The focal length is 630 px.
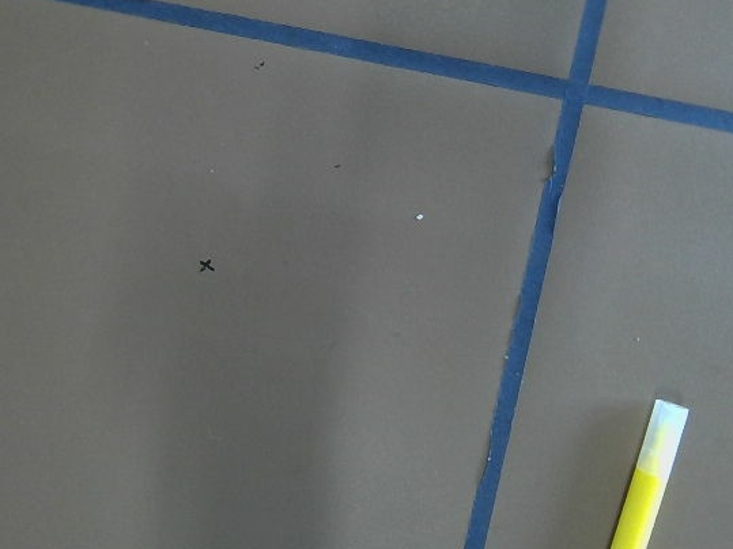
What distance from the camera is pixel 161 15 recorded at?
32.0 cm

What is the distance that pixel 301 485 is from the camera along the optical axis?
32.9 centimetres

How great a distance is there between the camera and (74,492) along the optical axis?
13.03 inches

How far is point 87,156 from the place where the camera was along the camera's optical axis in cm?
32.4

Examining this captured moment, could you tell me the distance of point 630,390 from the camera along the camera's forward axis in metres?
0.32

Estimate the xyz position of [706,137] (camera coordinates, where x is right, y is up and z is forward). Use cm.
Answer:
(17.0, 6.9, 31.9)

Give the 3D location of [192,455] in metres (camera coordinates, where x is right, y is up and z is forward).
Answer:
(-0.092, -0.096, 0.329)

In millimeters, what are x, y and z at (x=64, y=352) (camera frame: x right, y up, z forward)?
(-159, -41, 328)

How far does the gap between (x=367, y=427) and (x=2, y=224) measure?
220 millimetres

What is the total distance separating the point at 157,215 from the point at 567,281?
214 mm

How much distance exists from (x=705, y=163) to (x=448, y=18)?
14.8cm

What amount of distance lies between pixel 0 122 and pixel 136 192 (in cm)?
8.1

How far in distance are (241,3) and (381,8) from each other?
72 mm

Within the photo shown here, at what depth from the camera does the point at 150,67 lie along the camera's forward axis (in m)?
0.32

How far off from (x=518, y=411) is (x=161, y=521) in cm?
19.6

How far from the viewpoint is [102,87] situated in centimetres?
32.3

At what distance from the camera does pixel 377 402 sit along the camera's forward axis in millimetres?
327

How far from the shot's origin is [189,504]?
330mm
